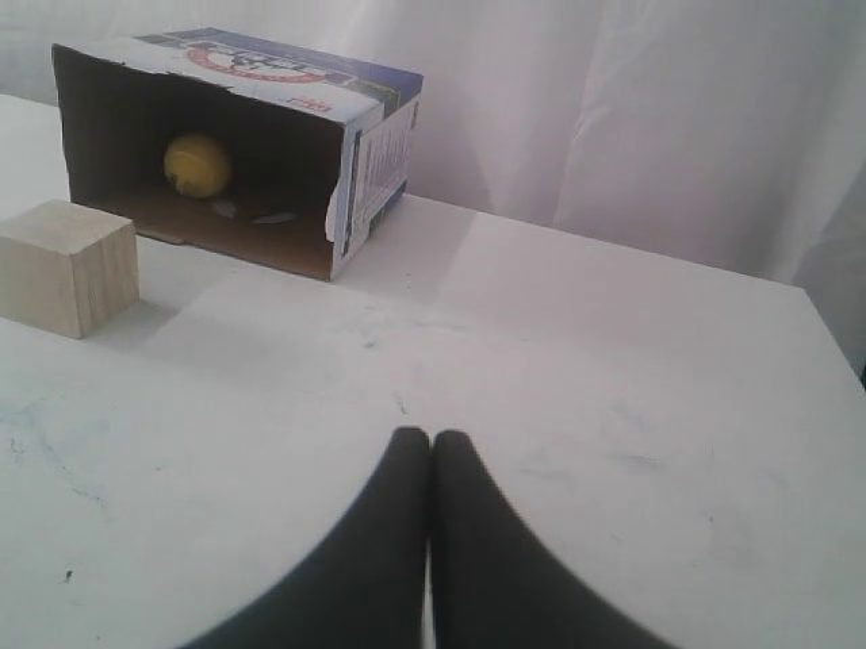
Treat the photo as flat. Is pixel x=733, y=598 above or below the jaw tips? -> below
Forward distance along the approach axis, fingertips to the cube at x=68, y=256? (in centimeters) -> 28.3 centimeters
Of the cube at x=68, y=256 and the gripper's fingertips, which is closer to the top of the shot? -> the cube at x=68, y=256
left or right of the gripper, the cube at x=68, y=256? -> left
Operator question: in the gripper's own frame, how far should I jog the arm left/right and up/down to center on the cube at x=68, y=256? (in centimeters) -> left 21.1 centimeters, down 4.5 centimeters
